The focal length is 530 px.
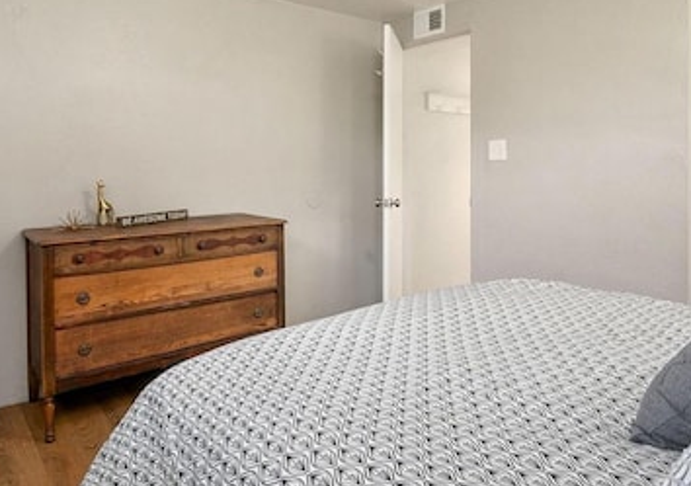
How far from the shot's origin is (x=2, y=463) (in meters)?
2.23

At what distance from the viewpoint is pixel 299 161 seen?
3559mm

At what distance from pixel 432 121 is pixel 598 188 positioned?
163 cm

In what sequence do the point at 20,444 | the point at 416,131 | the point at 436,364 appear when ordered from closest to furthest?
the point at 436,364
the point at 20,444
the point at 416,131

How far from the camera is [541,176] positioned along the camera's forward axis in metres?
3.02

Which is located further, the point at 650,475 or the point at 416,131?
the point at 416,131

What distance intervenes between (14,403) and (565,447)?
271 centimetres

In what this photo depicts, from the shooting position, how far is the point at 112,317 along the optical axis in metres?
2.45

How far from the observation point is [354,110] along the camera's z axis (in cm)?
377

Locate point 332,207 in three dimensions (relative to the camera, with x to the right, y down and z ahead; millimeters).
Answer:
(-84, -264, 3757)

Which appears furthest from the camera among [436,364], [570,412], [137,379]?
[137,379]

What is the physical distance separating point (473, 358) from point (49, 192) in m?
2.32

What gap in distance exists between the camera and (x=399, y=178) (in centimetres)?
348

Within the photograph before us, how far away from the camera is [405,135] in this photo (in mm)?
3883

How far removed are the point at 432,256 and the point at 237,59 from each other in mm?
2159

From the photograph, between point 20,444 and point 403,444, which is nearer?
point 403,444

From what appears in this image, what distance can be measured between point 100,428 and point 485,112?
105 inches

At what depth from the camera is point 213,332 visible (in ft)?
9.00

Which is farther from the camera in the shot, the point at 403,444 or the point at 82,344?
the point at 82,344

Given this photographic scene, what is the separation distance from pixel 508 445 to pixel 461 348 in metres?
0.48

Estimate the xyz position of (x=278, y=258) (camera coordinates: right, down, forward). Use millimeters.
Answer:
(-359, 69, 2923)

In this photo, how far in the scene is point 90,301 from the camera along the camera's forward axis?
7.83 ft

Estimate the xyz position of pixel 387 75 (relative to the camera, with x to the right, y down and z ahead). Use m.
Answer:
(0.27, -1.07, 3.25)
